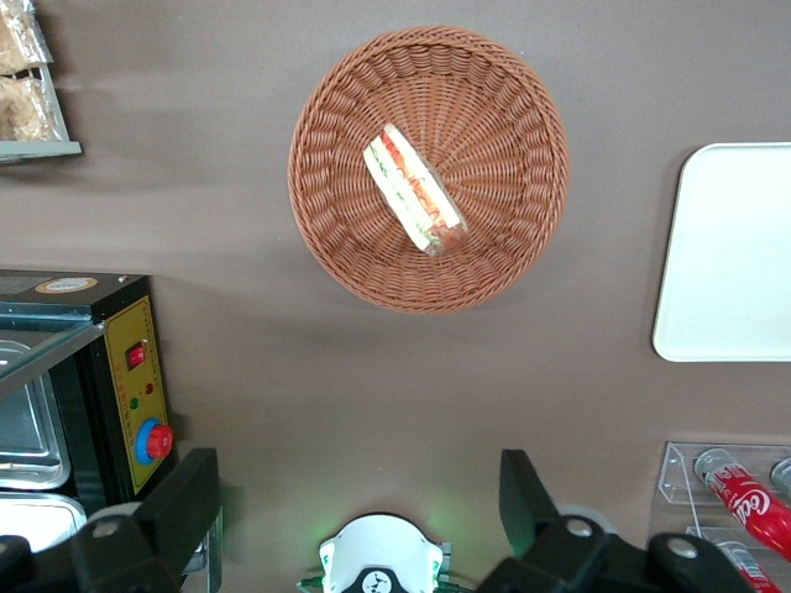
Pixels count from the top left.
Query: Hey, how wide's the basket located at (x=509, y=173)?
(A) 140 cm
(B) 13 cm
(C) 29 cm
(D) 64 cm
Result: (C)
